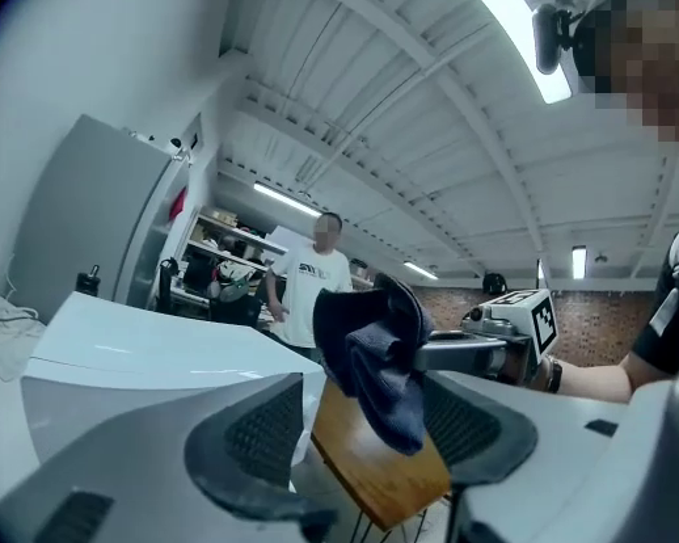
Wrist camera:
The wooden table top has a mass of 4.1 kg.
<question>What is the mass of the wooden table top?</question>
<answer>The wooden table top has a mass of 4.1 kg.</answer>
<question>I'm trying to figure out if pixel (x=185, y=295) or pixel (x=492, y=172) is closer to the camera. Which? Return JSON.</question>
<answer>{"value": "pixel (x=492, y=172)"}</answer>
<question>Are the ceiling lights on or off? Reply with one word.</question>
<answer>On</answer>
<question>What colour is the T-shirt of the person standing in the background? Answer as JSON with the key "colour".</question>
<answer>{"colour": "white"}</answer>
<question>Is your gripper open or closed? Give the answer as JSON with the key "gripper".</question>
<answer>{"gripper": "open"}</answer>
